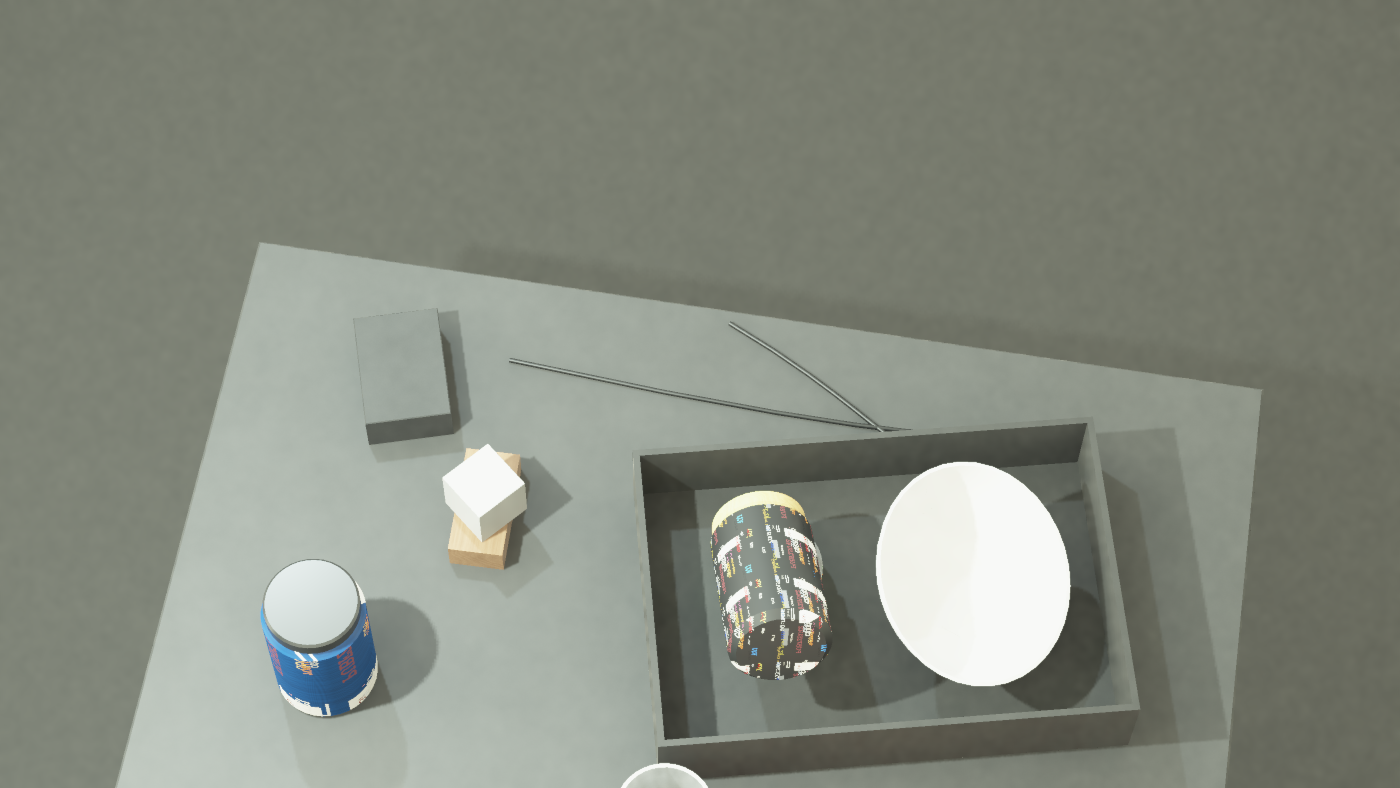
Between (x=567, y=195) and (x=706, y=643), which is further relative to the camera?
(x=567, y=195)

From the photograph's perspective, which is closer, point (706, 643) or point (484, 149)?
point (706, 643)

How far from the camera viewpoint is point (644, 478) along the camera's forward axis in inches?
104.69

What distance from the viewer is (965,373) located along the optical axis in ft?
9.005

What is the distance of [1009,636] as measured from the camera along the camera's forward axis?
101.79 inches

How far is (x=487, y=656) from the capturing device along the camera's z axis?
103.08 inches

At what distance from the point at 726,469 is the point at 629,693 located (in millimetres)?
204

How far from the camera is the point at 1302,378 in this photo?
11.623ft

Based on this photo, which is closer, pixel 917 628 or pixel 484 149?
pixel 917 628

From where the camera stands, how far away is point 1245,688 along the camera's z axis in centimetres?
337.0

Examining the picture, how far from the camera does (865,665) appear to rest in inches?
102.94

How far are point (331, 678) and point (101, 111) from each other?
4.431 feet

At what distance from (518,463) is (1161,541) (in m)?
0.539

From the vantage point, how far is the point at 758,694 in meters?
2.602

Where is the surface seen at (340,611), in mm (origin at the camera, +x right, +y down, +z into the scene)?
(-278, 168, 2484)

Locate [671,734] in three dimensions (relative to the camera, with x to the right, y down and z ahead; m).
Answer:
(-0.023, 0.274, 2.585)

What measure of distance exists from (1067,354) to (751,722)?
1076mm
